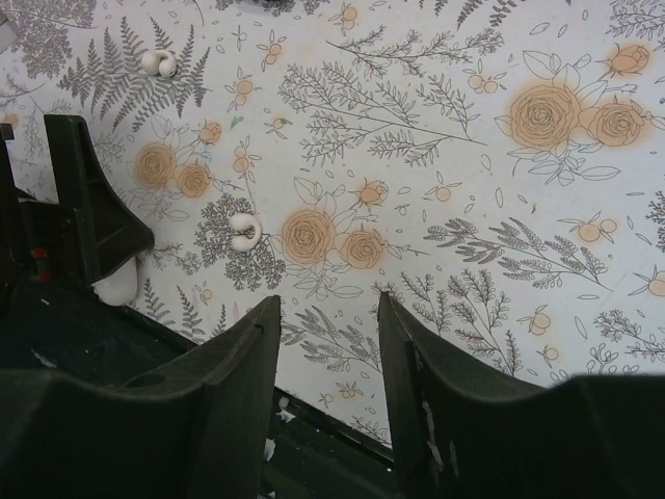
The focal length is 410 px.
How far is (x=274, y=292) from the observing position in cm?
29.7

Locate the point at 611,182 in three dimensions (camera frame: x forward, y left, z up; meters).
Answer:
(0.241, -0.166, 0.043)

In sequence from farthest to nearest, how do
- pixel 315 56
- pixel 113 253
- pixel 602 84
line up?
pixel 315 56
pixel 113 253
pixel 602 84

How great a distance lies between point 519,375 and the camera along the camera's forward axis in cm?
24.9

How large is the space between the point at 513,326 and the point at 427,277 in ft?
0.198

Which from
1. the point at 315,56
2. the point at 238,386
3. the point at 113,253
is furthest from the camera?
the point at 315,56

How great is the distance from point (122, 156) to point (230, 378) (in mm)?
326

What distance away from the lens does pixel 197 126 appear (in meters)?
0.324

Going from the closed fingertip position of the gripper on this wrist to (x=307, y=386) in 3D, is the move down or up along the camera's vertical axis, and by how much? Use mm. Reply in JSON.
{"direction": "down", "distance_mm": 73}

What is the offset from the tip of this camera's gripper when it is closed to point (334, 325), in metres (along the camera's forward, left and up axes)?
(0.134, -0.002, -0.030)

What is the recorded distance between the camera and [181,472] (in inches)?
2.36

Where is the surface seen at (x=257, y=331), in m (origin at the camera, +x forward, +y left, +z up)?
(0.106, 0.020, -0.020)

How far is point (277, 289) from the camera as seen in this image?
0.971ft

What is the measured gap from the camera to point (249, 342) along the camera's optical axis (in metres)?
0.099

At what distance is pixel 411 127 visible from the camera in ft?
0.907

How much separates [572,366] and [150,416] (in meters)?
0.260

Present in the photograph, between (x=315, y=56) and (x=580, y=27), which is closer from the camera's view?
(x=580, y=27)

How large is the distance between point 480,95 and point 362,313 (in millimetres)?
164

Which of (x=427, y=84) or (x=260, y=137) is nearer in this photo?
(x=427, y=84)

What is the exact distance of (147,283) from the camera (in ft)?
1.075

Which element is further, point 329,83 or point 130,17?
point 130,17

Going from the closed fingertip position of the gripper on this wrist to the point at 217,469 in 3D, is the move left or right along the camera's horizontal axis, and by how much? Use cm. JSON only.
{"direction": "left", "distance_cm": 1.9}

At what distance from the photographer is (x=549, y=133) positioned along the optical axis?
9.94 inches

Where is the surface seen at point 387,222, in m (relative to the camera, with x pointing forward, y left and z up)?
(0.277, -0.037, 0.021)

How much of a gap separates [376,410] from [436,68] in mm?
233

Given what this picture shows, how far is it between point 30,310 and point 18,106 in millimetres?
192

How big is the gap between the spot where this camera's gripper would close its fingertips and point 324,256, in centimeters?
14.0
